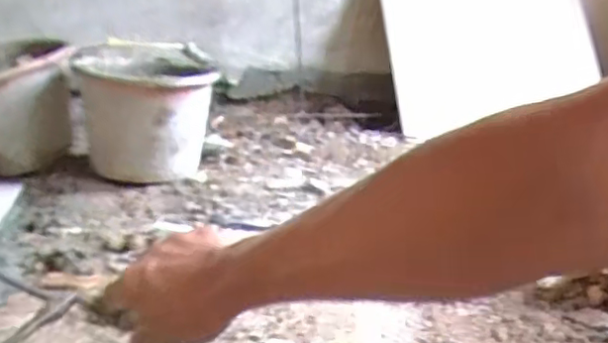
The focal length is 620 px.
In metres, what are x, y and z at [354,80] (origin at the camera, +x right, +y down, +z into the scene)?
(0.153, -0.271, 1.863)

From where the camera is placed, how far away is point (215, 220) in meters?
0.997

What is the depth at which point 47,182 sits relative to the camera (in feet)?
3.607

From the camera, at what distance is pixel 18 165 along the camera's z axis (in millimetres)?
1133

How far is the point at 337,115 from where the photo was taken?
1.760 m

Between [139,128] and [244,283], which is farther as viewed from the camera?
[139,128]

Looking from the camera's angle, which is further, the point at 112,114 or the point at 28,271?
the point at 112,114

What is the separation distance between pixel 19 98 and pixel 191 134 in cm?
30.5

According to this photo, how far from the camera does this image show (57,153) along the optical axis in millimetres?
1197

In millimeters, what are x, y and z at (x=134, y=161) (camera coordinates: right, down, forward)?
(-297, -18, 1088)

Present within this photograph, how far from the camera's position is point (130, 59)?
121.6 cm

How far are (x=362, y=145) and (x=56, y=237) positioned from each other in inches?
32.48

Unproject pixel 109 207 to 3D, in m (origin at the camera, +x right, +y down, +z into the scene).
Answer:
(-0.326, 0.061, 1.043)

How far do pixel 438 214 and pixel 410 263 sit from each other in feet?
0.099

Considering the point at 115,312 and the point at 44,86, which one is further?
the point at 44,86

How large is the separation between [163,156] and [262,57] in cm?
82.0

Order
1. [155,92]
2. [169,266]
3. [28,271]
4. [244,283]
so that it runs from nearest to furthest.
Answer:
[244,283]
[169,266]
[28,271]
[155,92]

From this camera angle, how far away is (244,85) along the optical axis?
6.108ft

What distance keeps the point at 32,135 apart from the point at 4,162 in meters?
0.067

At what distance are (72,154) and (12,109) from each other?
0.223 meters

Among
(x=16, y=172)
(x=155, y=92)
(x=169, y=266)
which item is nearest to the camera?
(x=169, y=266)

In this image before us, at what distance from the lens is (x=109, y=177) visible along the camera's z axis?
1111mm

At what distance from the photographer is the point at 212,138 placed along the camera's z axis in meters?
1.417
